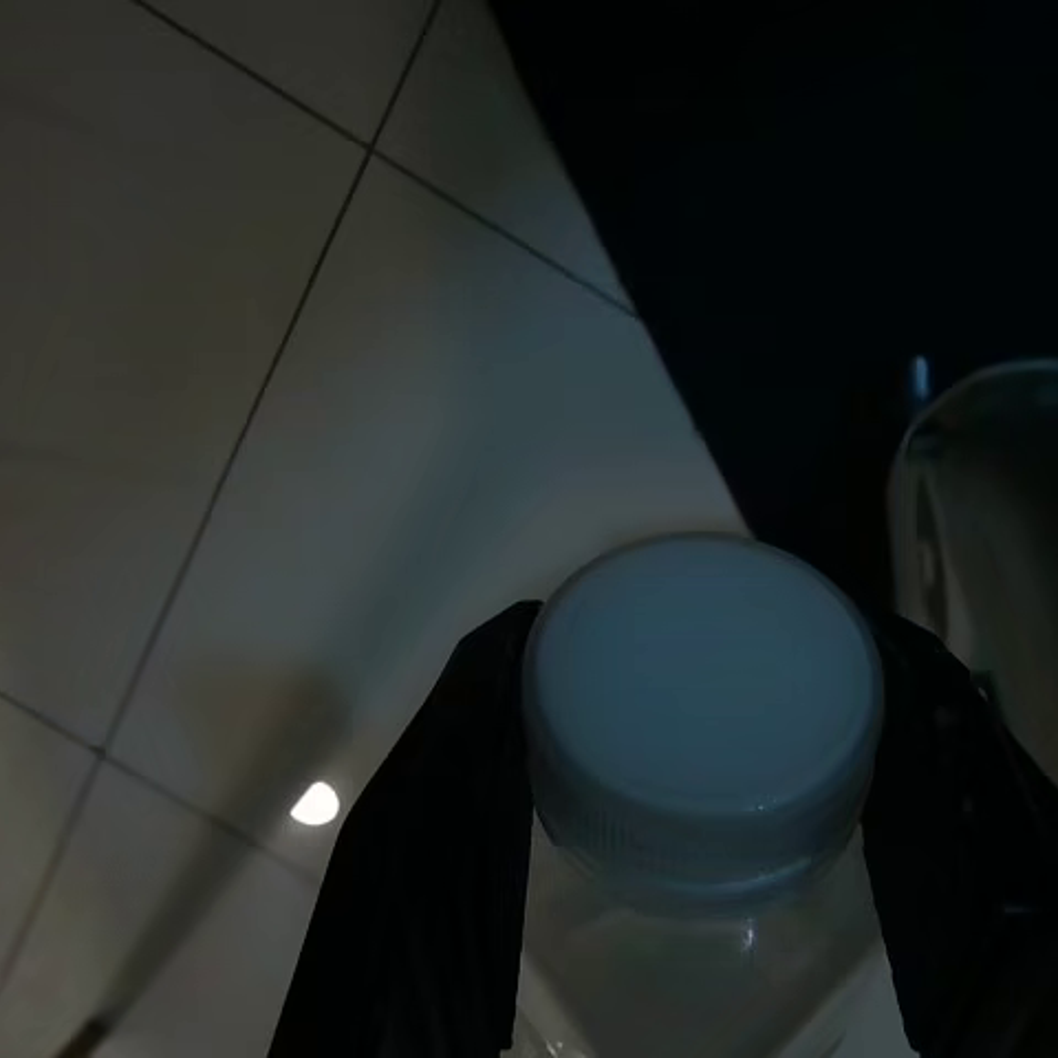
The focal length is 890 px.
The span of the white cap from edge to edge is 0.033 metres.
The camera's distance to the white cap comes out to 0.083 metres.
